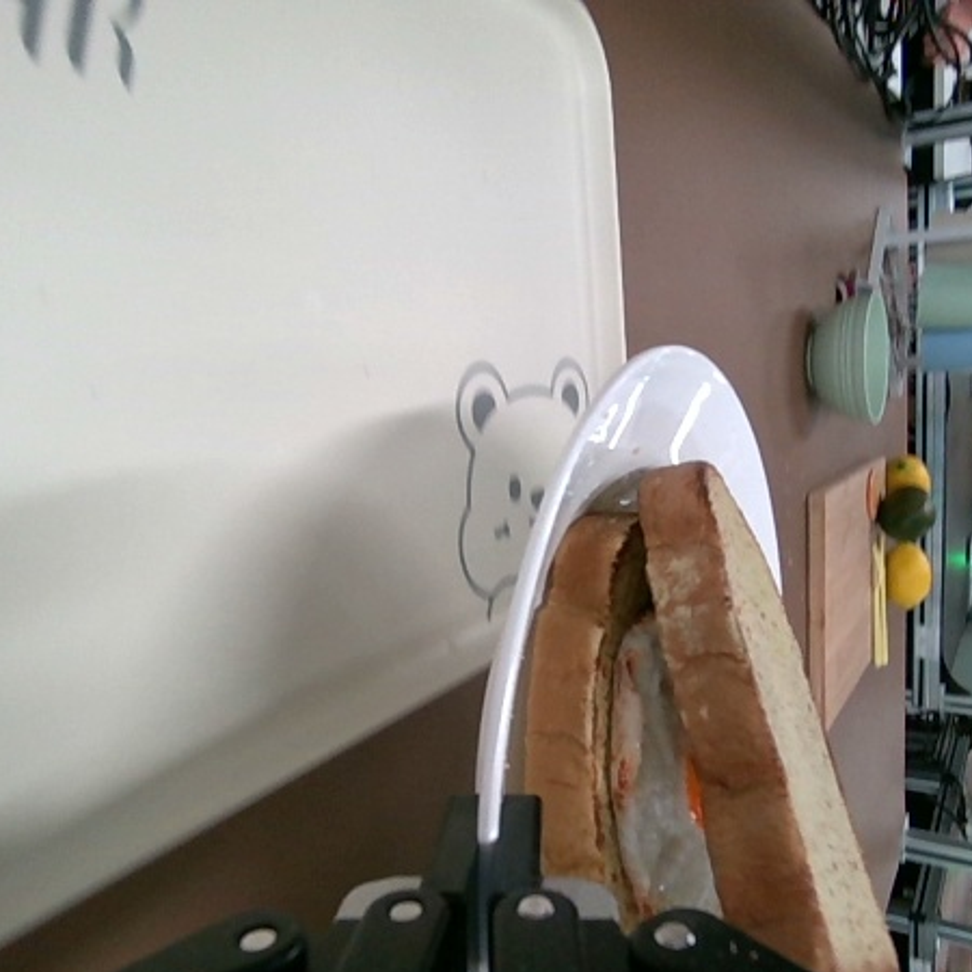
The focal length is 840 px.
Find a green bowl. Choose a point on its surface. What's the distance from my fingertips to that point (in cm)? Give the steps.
Where the fingertips would meet: pixel (490, 844), depth: about 16.4 cm
Green bowl: pixel (849, 340), depth: about 72.9 cm
Forward = object depth - fingertip depth = 72.9 - 16.4 = 56.5 cm
Right of the fingertips: about 27.9 cm
Down from the fingertips: about -22.6 cm
Total distance = sqrt(forward^2 + right^2 + down^2) = sqrt(56.5^2 + 27.9^2 + (-22.6)^2) = 66.9 cm
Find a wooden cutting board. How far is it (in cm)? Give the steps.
Location: (841, 519)
Opposite edges: (830, 724), (847, 474)
Apparent size = sqrt((847 - 830)^2 + (724 - 474)^2) = 251 px
Real size: about 25.2 cm
Distance = focal length * real size / apparent size = 840 * 25.2 / 251 = 84.3 cm
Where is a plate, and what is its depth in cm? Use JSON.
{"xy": [668, 411], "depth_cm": 22.7}
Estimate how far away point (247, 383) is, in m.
0.23
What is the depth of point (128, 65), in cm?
19.6
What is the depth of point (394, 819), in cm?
28.7
